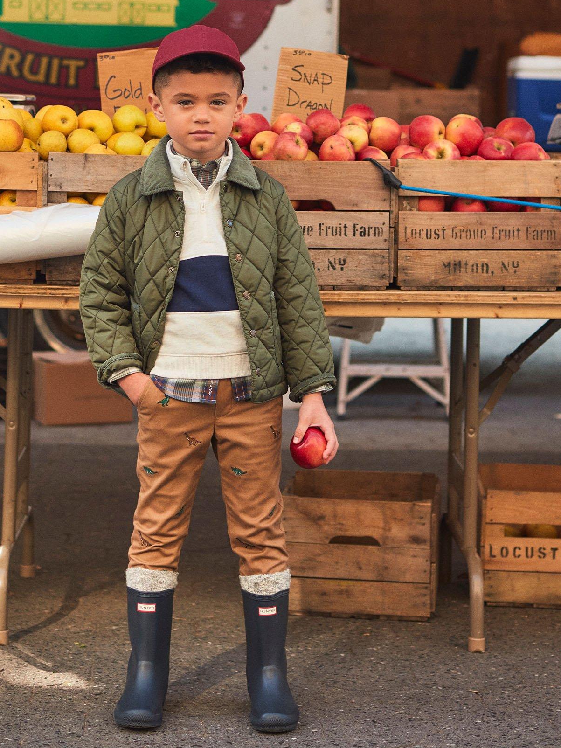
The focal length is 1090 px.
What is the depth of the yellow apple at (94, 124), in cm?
367.8
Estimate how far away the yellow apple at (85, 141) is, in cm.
356.4
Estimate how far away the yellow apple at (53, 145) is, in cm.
355.1
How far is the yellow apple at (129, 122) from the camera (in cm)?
365.8
